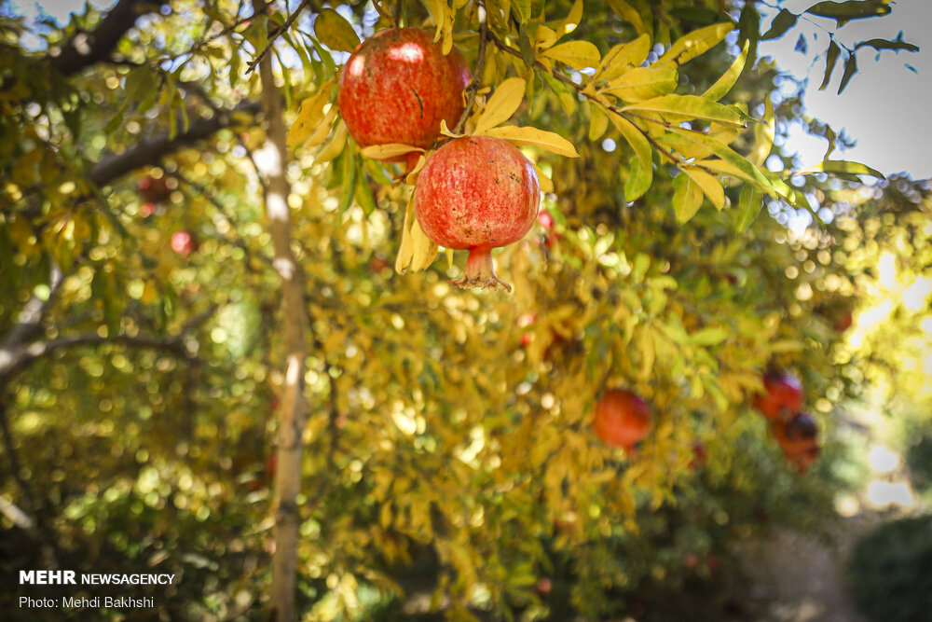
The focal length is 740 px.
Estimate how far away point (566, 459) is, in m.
1.167
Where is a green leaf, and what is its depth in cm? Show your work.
Position in the image: (691, 109)
Edges: (624, 106), (745, 116)
Size in the image = sqrt((745 - 624)^2 + (116 - 106)^2) = 121 px
Real size ≈ 8.1 cm
Distance from the camera = focal length * real size / size in the image = 740 * 8.1 / 121 = 49.5 cm
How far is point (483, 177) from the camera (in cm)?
47.4
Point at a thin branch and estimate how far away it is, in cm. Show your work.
Position in the image: (593, 98)
Edges: (488, 34), (680, 159)
Size in the image = sqrt((680 - 488)^2 + (159 - 34)^2) = 229 px
Real size ≈ 16.3 cm
Distance from the camera = focal length * real size / size in the image = 740 * 16.3 / 229 = 52.7 cm
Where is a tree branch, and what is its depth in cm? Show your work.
Position in the image: (164, 145)
Edges: (88, 178), (259, 105)
Size in the image = sqrt((259 - 88)^2 + (178 - 105)^2) = 186 px
Real size ≈ 37.5 cm
Distance from the camera = focal length * real size / size in the image = 740 * 37.5 / 186 = 149.2 cm
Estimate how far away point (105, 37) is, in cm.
124.5
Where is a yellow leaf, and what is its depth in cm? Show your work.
Position in the image: (534, 139)
Edges: (477, 132), (575, 148)
Size in the image = sqrt((575 - 477)^2 + (148 - 132)^2) = 99 px
Real size ≈ 6.7 cm
Distance from the camera = focal length * real size / size in the image = 740 * 6.7 / 99 = 50.1 cm
